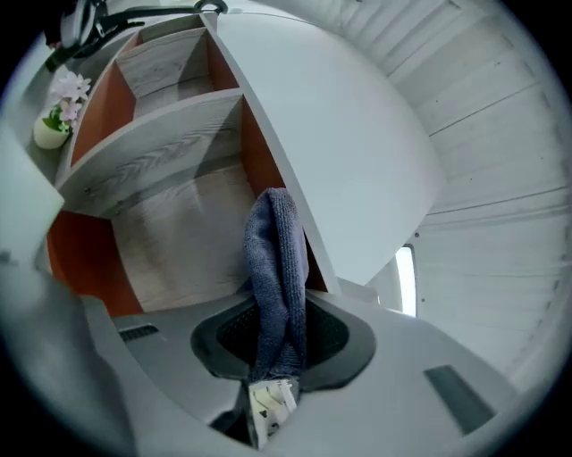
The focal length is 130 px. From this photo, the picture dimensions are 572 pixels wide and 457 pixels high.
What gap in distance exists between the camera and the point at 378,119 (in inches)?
14.90

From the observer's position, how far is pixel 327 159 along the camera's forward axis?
27.1 cm

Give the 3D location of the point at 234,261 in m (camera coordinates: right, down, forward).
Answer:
(-0.085, 0.058, 0.208)

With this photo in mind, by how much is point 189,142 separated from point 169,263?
18.3cm

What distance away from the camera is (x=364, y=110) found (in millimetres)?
354

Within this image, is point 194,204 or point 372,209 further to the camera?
point 372,209

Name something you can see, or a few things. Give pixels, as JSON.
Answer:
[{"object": "white label", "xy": [267, 402]}]

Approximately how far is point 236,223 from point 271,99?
294 mm

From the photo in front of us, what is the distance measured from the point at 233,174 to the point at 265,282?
0.21 metres

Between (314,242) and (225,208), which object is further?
(225,208)

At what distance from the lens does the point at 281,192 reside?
92 millimetres

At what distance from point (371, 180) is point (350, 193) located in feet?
0.31

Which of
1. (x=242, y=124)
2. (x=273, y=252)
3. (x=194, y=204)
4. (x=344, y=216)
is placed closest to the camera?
(x=273, y=252)

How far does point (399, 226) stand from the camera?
33.9 cm

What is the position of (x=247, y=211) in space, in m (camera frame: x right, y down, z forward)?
(-0.067, -0.022, 0.221)

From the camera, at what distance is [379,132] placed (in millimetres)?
361

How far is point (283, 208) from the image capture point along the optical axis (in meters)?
0.09

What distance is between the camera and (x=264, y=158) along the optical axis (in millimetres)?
110
